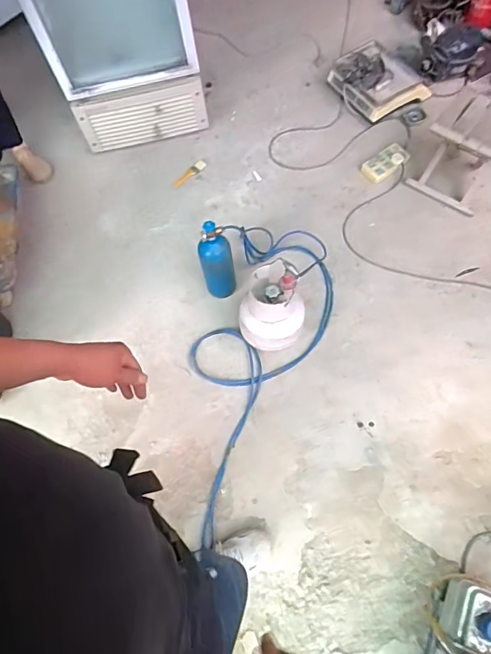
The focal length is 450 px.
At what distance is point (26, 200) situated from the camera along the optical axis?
1710 mm

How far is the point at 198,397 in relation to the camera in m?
1.403

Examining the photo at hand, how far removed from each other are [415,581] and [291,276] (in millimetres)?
874

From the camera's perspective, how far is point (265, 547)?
1.200 m

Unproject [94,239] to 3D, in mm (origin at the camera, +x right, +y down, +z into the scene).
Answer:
(-560, -323, 1659)

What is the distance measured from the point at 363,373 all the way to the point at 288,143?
968 mm

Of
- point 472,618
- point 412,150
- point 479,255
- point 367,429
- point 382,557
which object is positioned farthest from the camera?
point 412,150

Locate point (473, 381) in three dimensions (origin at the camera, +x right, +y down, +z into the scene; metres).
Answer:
(0.677, 0.161, 1.335)

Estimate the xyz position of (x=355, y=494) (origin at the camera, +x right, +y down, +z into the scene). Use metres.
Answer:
(0.310, 0.473, 1.266)

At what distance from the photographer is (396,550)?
1197 millimetres

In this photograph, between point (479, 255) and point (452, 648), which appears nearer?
point (452, 648)

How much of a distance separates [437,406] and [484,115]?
0.915 meters

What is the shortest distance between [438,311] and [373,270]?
25.1 centimetres

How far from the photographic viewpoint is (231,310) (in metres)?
1.491

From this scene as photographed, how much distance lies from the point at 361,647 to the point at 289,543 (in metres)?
0.287

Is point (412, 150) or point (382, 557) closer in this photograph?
point (382, 557)

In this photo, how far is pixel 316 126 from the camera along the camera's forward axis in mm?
1813

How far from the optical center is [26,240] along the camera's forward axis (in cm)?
163.1

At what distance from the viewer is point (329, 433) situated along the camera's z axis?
1.333 m

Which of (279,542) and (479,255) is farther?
(479,255)

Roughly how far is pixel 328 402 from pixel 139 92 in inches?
50.25

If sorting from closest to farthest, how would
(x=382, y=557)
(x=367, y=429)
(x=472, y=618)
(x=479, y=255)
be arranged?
1. (x=472, y=618)
2. (x=382, y=557)
3. (x=367, y=429)
4. (x=479, y=255)

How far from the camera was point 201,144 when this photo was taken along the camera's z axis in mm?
1820
